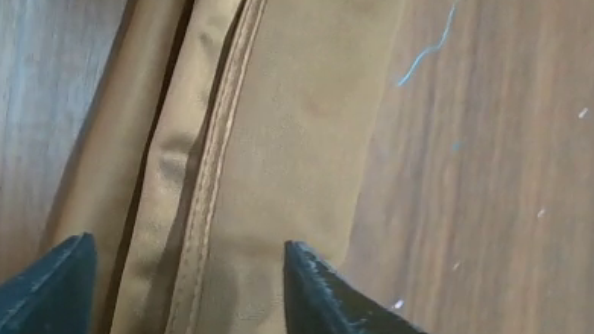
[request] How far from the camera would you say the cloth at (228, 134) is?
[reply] Around 18.6 centimeters
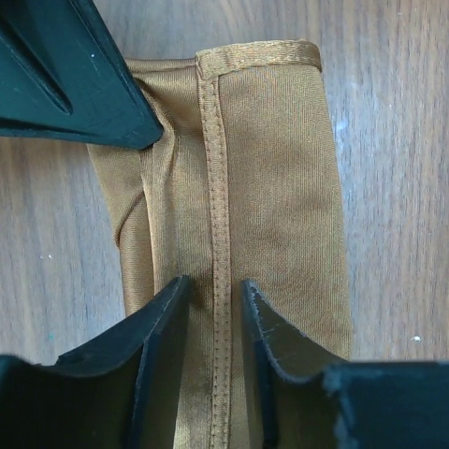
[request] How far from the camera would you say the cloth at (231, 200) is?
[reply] Around 14.6 centimeters
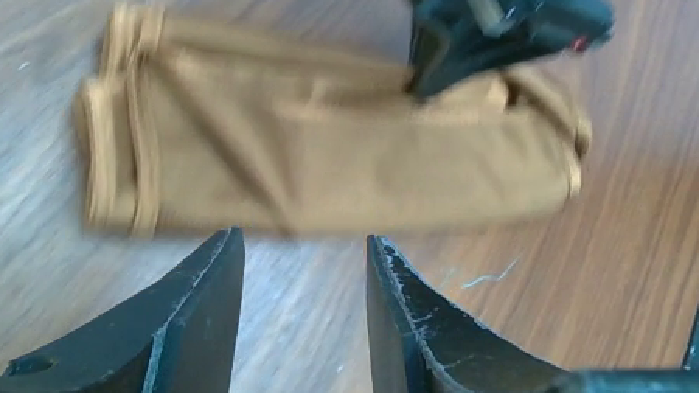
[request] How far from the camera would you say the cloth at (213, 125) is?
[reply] Around 25.7 centimeters
